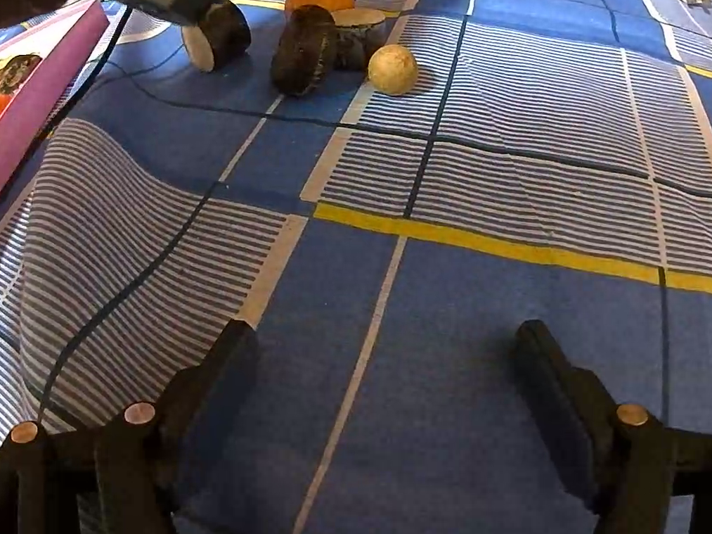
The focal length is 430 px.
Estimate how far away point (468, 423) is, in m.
0.100
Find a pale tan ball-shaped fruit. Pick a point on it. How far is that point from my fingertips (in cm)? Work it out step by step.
Where the fingertips would meet: at (386, 327), depth ≈ 12.9 cm
Pale tan ball-shaped fruit: at (393, 70), depth ≈ 18.0 cm
Forward = object depth - fingertip depth = 18.0 - 12.9 = 5.1 cm
Right of the fingertips ≈ 0.3 cm
Down from the fingertips ≈ -9.6 cm
Total distance = √(forward² + right² + down²) = √(5.1² + 0.3² + (-9.6)²) = 10.9 cm
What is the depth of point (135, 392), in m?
0.099
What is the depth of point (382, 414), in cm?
10.3
